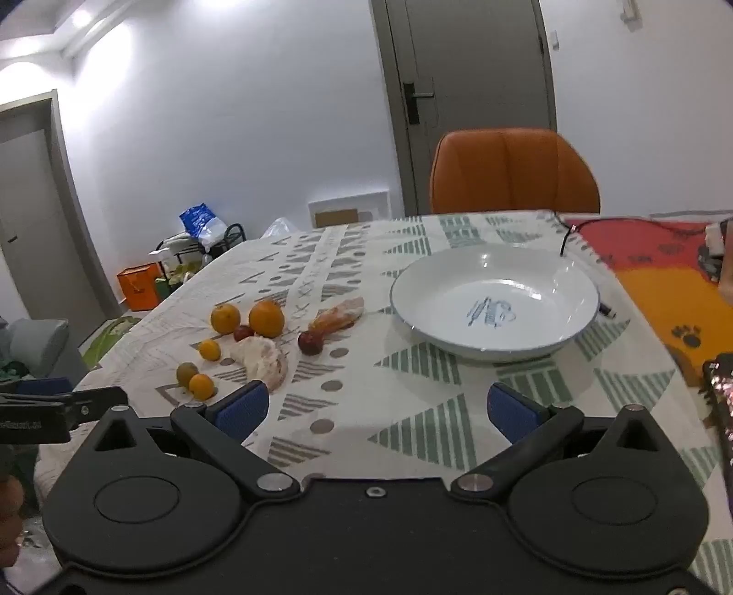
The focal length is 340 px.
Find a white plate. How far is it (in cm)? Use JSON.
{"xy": [500, 302], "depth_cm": 35.1}
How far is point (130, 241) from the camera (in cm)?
213.8
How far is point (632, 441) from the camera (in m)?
0.065
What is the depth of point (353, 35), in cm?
138.1
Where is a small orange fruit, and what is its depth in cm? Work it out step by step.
Position in the image: (265, 315)
Opposite edges: (250, 311), (284, 325)
Size in the image = sqrt((284 - 250)**2 + (325 - 311)**2) = 37 px
True size ~ 4.1 cm
Depth = focal length * true size / size in the image = 340 * 4.1 / 37 = 37.7 cm
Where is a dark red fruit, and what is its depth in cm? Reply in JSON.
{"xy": [309, 342], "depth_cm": 33.0}
